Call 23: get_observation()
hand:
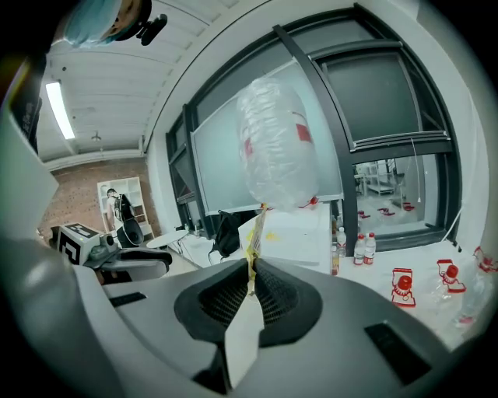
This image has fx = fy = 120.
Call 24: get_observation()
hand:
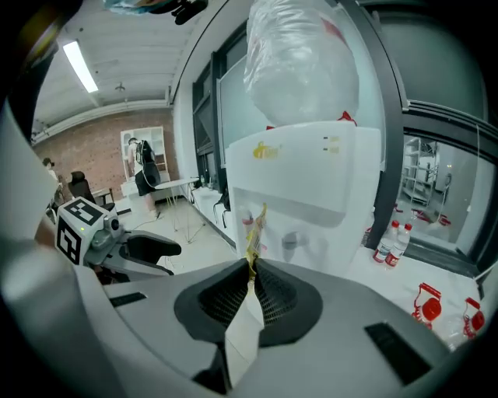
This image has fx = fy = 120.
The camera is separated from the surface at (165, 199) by 2912mm.
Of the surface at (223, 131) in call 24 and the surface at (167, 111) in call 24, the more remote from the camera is the surface at (167, 111) in call 24.
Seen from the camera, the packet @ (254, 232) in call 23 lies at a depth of 133mm.
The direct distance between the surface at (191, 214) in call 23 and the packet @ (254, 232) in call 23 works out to 2459mm.
